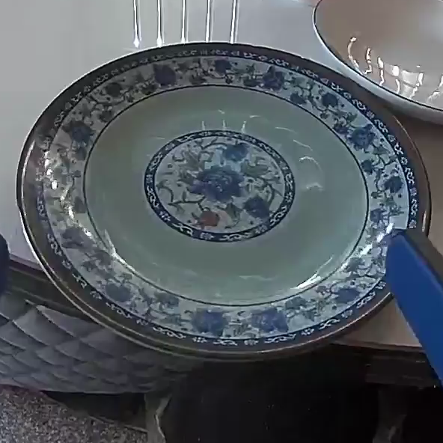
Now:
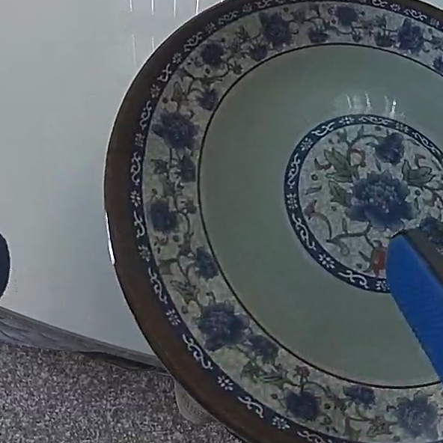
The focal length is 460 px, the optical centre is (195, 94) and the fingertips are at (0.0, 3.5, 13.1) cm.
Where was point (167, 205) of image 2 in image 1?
[62, 171]
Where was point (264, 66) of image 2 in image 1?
[152, 98]
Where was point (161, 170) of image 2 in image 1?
[62, 151]
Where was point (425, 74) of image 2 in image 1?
[282, 104]
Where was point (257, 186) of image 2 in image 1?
[127, 169]
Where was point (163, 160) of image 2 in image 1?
[65, 146]
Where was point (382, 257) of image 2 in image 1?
[210, 219]
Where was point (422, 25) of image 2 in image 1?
[284, 70]
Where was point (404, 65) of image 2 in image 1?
[265, 99]
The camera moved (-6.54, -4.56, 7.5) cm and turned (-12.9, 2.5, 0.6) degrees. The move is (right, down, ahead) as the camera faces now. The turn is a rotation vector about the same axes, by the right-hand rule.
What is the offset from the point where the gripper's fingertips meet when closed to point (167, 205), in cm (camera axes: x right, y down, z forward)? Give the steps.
Match in image 1: (62, 171)
Lens distortion: small
Without the rotation = (62, 171) rotated by (12.9, -2.5, -0.6) degrees = (42, 69)
Parallax in y = 69 - 205 = -136 px
Pixels from centre = 69 - 94 = -25 px
Depth = (focal length * move down - pixels from centre * move ahead) / parallax = (460 * (-4.56) - (-25) * 7.5) / (-136) = (-2097.6 - (-187.5)) / (-136) = -1910.1 / (-136) = 14.0 cm
Right of the camera = (x - centre x) * depth / focal length = (167 - 195) * 14.0 / 460 = -0.9 cm
Down from the camera = (y - centre y) * depth / focal length = (205 - 94) * 14.0 / 460 = 3.4 cm
Offset = (right, down, depth) - fingertips = (-0.9, 3.4, 14.0) - (0.0, 3.5, 13.1) = (-0.9, -0.1, 0.9) cm
Is that point where the fingertips would close? maybe
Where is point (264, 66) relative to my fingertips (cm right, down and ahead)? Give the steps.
Match in image 1: (152, 98)
Lens distortion: small
Without the rotation = (152, 98) rotated by (12.9, -2.5, -0.6) degrees = (130, -7)
Parallax in x = 130 - 264 = -134 px
Pixels from centre = 130 - 195 = -65 px
Depth = (focal length * move right - pixels from centre * move ahead) / parallax = (460 * (-6.54) - (-65) * 7.5) / (-134) = (-3008.4 - (-487.5)) / (-134) = -2520.9 / (-134) = 18.8 cm
Right of the camera = (x - centre x) * depth / focal length = (264 - 195) * 18.8 / 460 = 2.8 cm
Down from the camera = (y - centre y) * depth / focal length = (66 - 94) * 18.8 / 460 = -1.1 cm
Offset = (right, down, depth) - fingertips = (2.8, -1.1, 18.8) - (0.0, 3.5, 13.1) = (2.8, -4.6, 5.7) cm
Is that point where the fingertips would close? no
